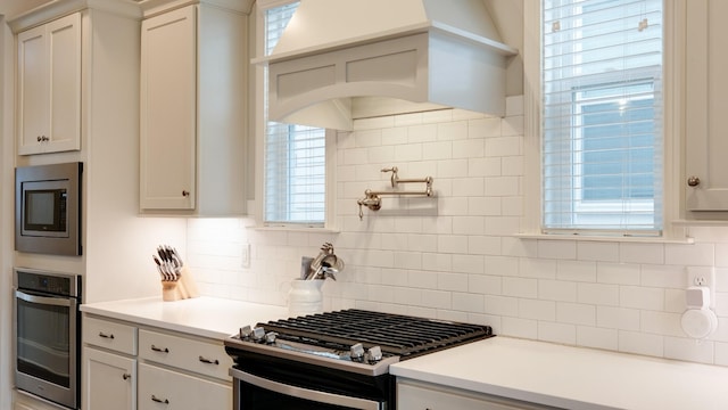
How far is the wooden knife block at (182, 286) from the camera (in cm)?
373.4
